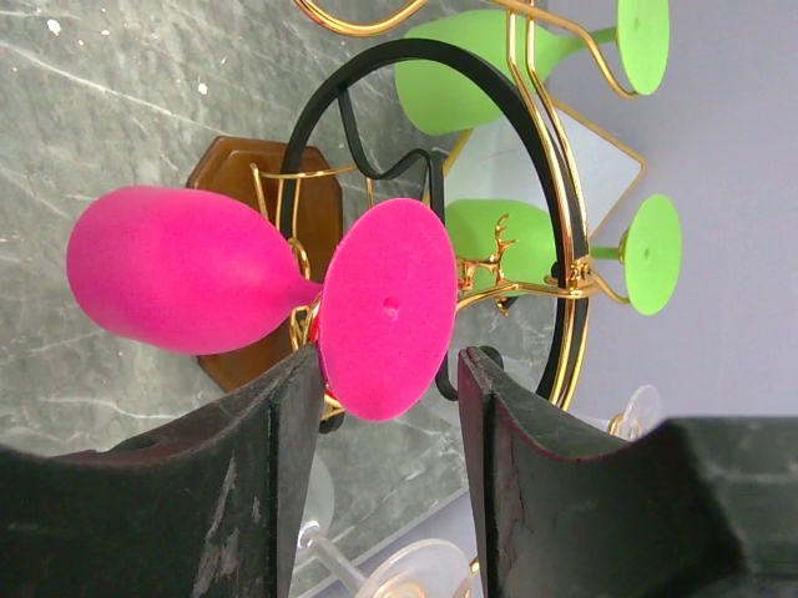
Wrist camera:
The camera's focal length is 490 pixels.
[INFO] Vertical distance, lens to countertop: 40.0 cm
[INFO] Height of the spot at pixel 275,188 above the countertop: 2.6 cm
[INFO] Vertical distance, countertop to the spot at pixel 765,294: 26.7 cm
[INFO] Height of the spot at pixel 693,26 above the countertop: 18.1 cm
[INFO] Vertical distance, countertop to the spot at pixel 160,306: 18.1 cm
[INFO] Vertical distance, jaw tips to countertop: 29.0 cm
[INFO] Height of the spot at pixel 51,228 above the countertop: 0.0 cm
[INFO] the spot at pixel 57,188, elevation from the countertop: 0.0 cm
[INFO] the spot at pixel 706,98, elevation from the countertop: 19.7 cm
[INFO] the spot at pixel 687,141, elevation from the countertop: 18.0 cm
